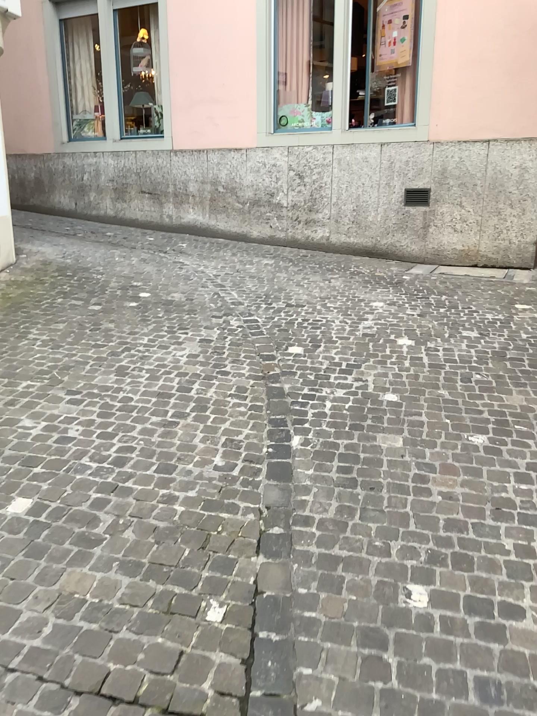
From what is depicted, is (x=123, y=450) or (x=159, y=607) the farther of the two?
(x=123, y=450)

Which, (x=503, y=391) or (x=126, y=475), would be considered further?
(x=503, y=391)

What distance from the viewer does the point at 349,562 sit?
6.88 feet

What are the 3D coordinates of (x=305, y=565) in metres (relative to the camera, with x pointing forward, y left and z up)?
(2.09, -0.13, -0.75)

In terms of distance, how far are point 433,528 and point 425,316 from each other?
2.62m

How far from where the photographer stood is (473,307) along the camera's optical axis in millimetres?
4785

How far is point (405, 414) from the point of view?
10.4 feet

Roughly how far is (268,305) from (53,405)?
7.08 feet

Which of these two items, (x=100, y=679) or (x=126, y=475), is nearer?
(x=100, y=679)

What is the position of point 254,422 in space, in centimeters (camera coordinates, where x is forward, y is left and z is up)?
(311, 7, -38)

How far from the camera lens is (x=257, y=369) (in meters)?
3.76

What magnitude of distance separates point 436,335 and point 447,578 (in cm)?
247

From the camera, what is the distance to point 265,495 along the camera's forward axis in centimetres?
249

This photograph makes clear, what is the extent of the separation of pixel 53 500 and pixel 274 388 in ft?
4.80

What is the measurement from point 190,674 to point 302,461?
1202 millimetres

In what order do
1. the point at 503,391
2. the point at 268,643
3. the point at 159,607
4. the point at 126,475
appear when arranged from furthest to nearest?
the point at 503,391 > the point at 126,475 > the point at 159,607 > the point at 268,643

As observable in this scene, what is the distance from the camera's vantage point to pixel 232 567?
6.80 feet

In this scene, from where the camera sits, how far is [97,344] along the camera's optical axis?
411 centimetres

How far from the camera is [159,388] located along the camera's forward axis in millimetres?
3463

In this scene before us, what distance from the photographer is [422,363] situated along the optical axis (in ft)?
12.4

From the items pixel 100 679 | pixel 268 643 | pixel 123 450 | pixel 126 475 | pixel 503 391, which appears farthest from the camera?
pixel 503 391

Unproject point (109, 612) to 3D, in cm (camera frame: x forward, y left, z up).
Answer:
(187, 50, -82)

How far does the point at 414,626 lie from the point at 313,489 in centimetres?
80
